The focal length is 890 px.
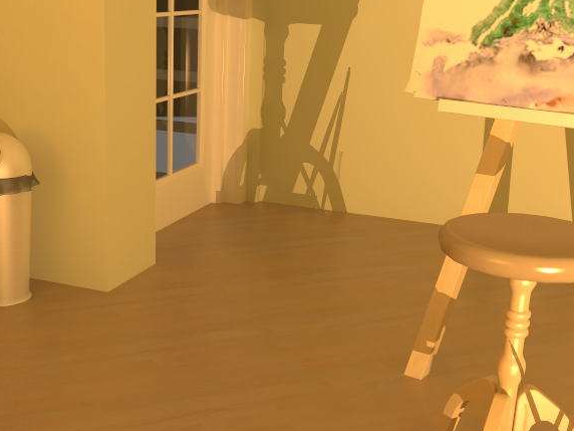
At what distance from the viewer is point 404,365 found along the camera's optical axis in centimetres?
249

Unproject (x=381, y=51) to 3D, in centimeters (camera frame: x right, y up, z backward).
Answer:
(40, 70, -386)

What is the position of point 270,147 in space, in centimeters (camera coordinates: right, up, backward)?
(-8, 31, -413)

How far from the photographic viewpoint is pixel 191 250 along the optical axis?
3.41 metres

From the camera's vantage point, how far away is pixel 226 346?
255cm

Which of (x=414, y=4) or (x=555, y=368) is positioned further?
(x=414, y=4)

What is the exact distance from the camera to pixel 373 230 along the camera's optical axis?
12.5 feet

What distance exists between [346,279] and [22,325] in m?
1.15

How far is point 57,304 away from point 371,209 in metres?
1.70

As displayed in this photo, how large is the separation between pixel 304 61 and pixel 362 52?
0.87ft

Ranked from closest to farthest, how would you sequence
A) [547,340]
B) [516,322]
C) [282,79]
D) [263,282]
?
[516,322]
[547,340]
[263,282]
[282,79]

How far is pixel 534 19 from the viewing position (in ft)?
7.15

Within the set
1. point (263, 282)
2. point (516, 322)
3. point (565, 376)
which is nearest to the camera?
point (516, 322)

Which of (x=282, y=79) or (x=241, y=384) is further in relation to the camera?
(x=282, y=79)

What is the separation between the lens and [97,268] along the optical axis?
115 inches

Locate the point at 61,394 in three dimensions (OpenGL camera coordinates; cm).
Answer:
(-57, -45, -221)

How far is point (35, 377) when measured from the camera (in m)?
2.29

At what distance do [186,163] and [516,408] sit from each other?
2.26 metres

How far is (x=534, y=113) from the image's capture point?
2.16 m

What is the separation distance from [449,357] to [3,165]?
1.43 m

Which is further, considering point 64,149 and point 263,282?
point 263,282

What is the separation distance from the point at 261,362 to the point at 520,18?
111cm

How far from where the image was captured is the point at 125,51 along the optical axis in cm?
285
